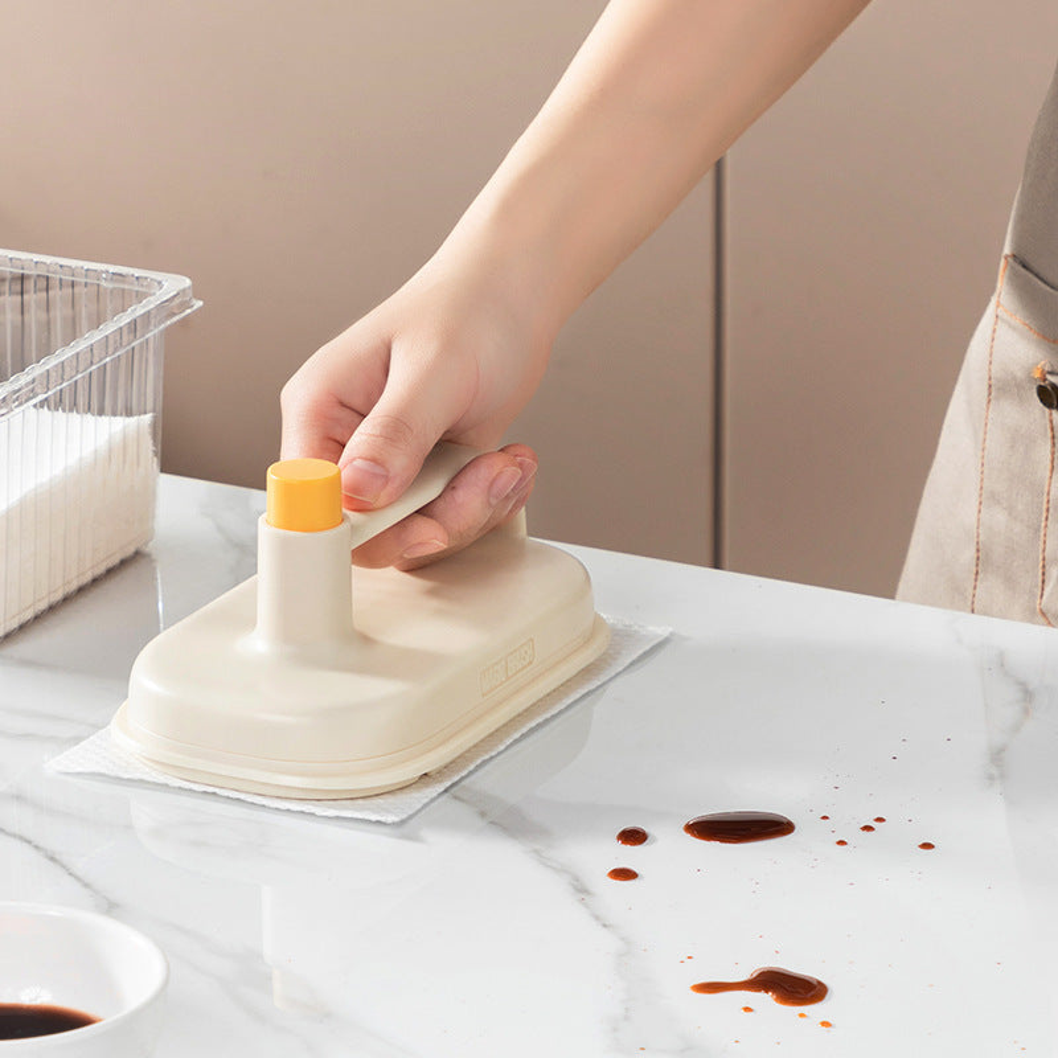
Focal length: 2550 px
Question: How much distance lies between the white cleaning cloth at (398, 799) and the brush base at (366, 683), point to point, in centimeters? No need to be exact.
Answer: About 4 centimeters.

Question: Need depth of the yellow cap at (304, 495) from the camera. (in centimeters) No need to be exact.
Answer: About 79 centimeters.

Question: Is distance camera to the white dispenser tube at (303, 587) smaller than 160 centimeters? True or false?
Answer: True.

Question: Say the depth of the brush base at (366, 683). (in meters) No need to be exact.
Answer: About 0.80 meters.

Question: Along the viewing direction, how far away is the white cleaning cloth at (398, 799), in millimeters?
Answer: About 796 millimeters.

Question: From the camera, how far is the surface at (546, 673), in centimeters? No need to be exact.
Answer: About 86 centimeters.

